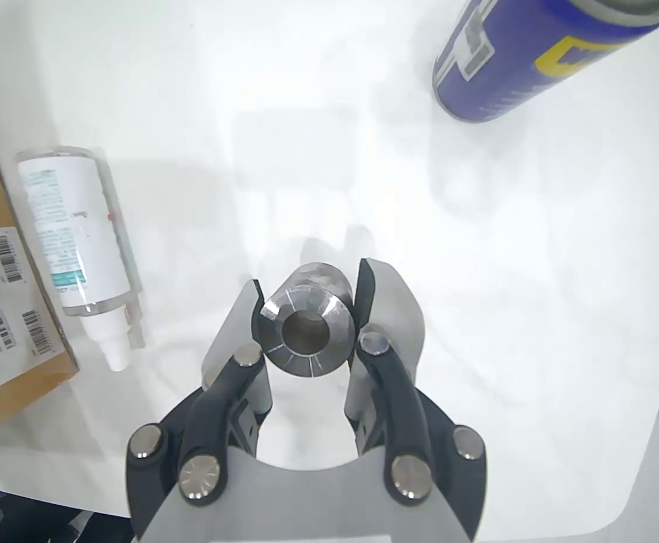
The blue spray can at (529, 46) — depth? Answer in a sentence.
From the look of it, the blue spray can at (529, 46) is 6.9cm from the camera.
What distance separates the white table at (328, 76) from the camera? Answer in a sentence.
The range from the camera to the white table at (328, 76) is 14.1cm.
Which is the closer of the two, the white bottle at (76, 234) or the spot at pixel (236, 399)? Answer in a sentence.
Measured from the camera, the closer of the white bottle at (76, 234) and the spot at pixel (236, 399) is the spot at pixel (236, 399).
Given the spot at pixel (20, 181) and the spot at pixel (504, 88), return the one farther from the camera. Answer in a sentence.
When the spot at pixel (20, 181) and the spot at pixel (504, 88) are compared by camera distance, the farther is the spot at pixel (20, 181).
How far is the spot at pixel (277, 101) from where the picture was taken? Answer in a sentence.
The spot at pixel (277, 101) has a depth from the camera of 14.7cm.
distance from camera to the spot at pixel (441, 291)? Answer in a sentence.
The distance from the camera to the spot at pixel (441, 291) comes out to 16.8cm.
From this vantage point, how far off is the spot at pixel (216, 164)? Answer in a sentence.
The photo places the spot at pixel (216, 164) at a depth of 16.0cm.
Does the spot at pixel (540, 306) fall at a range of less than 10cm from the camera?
No.
